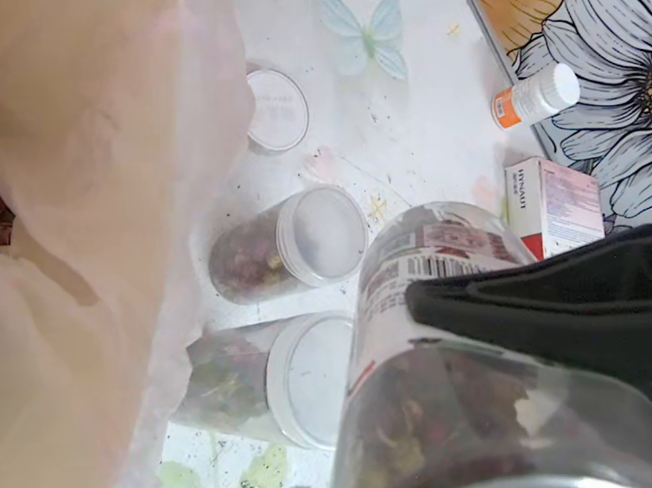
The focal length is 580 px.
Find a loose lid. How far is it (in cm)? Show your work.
Pixel: (275, 110)
Edges: (277, 70), (278, 152)
Size in the image = sqrt((278 - 277)^2 + (152 - 70)^2) = 82 px
Real size: about 6.4 cm
Depth = focal length * real size / size in the image = 580 * 6.4 / 82 = 45.3 cm
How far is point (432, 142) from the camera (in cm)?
57.2
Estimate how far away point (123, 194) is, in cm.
14.2
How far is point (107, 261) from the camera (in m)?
0.135
